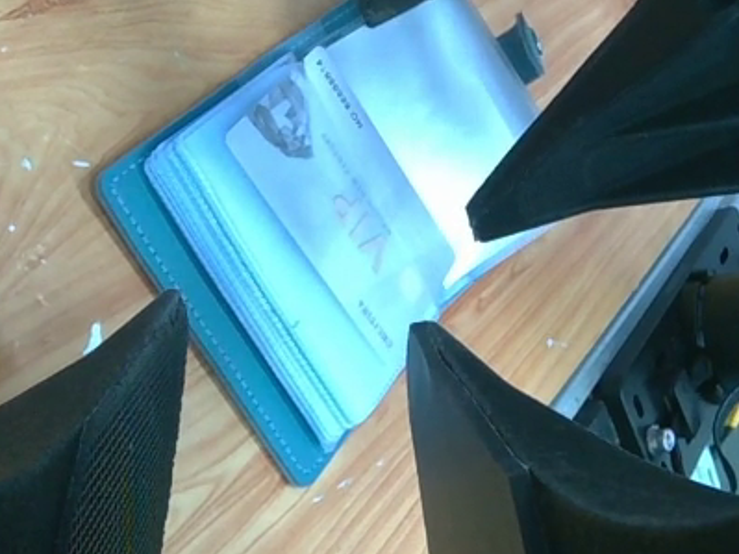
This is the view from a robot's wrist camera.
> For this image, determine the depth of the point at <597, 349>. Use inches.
approximately 14.3 inches
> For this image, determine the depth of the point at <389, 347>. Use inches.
approximately 9.5 inches
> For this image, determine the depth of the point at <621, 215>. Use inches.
approximately 15.6 inches
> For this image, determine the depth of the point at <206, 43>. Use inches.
approximately 8.9 inches
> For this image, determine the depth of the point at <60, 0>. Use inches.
approximately 7.6 inches
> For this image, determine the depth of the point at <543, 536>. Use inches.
approximately 2.7 inches
